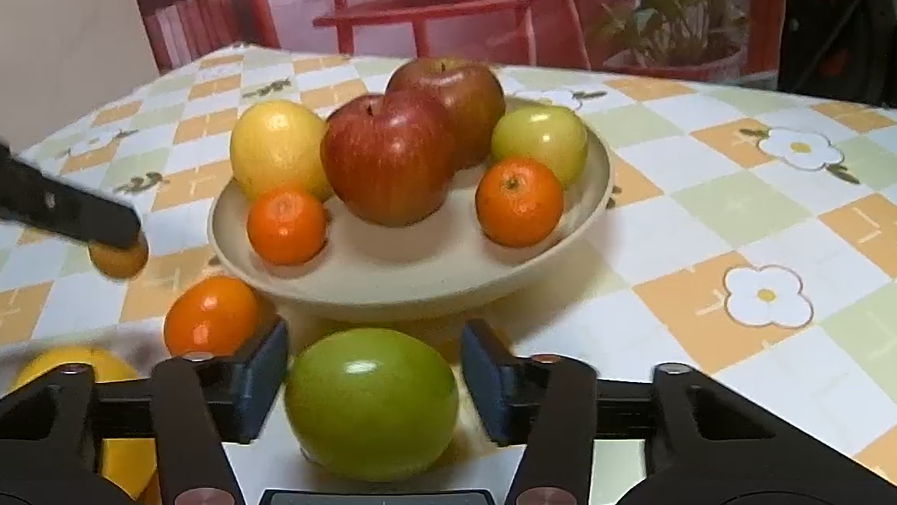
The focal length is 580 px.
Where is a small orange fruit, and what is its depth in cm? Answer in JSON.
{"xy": [518, 194], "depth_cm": 23.2}
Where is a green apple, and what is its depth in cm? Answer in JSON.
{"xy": [371, 401], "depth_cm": 12.8}
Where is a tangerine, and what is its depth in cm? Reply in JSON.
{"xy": [215, 313], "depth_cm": 20.5}
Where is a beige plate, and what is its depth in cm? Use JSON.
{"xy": [431, 268], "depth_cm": 24.5}
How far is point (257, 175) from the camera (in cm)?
27.9
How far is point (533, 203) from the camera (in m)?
0.23
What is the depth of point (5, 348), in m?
0.25
